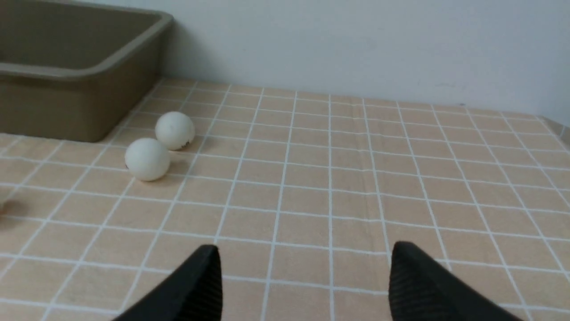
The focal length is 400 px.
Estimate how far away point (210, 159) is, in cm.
42.6
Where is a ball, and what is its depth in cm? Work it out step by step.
Position in the image: (147, 156)
Edge pixels: (147, 138), (147, 180)
Size in pixels = 180 − 138 = 42 px
Real size ≈ 3.9 cm
Distance = focal length × real size ÷ size in pixels = 400 × 3.9 ÷ 42 = 37.1 cm
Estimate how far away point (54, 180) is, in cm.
38.2
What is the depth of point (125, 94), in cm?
46.0
